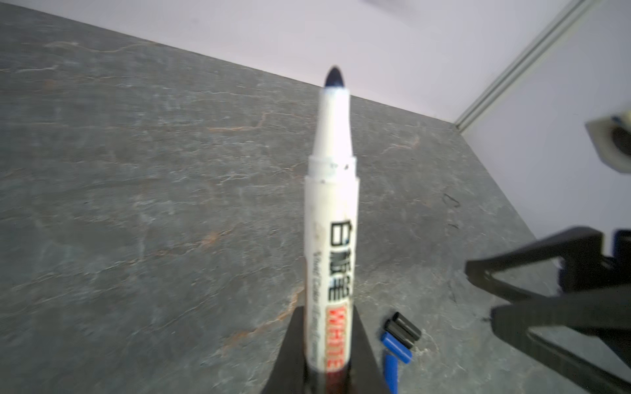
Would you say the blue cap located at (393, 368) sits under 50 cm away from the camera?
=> yes
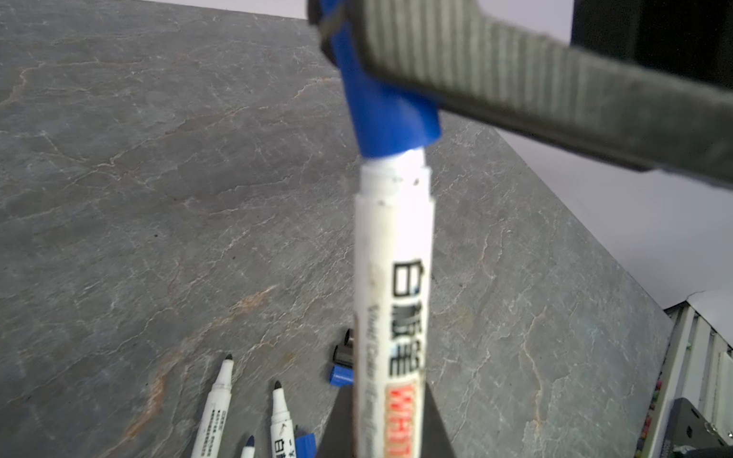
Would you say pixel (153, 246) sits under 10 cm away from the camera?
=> no
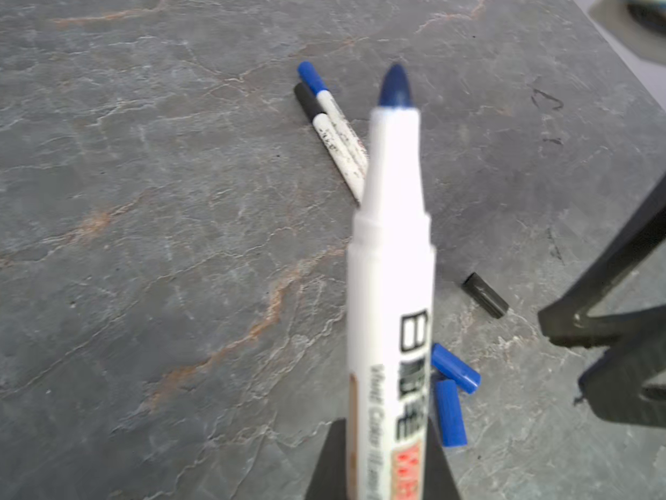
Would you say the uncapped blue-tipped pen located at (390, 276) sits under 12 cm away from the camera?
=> yes
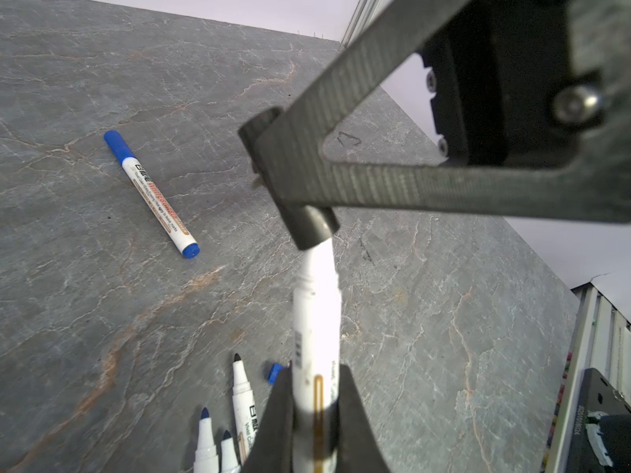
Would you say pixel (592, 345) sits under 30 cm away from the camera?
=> no
